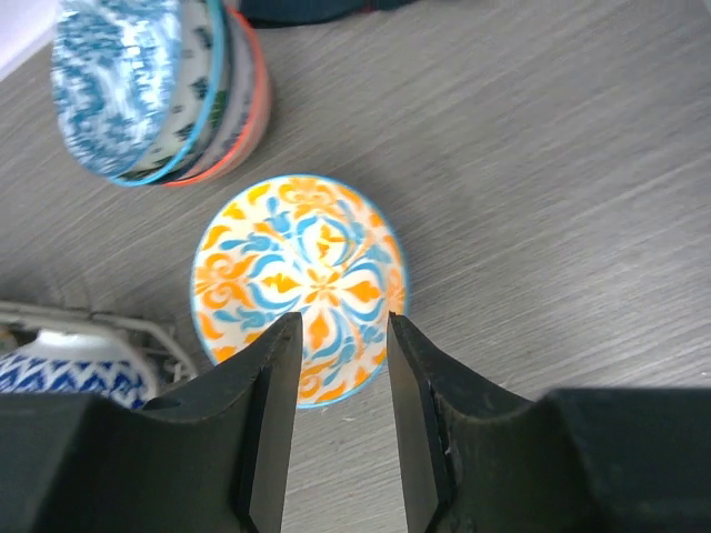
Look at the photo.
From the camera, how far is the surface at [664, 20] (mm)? 237 millimeters
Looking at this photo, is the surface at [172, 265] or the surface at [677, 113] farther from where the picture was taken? the surface at [172, 265]
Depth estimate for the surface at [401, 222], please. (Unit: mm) 279 millimeters
